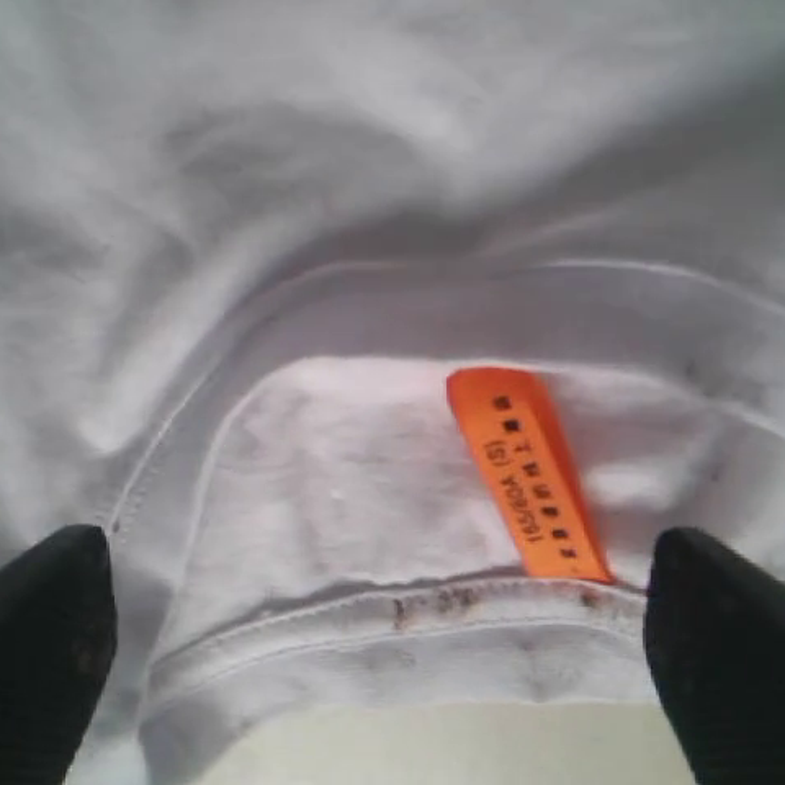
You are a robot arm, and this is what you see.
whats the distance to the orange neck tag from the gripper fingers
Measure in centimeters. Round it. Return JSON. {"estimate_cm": 4}
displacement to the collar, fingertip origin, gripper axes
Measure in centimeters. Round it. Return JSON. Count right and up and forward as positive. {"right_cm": -1, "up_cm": 4, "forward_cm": 4}
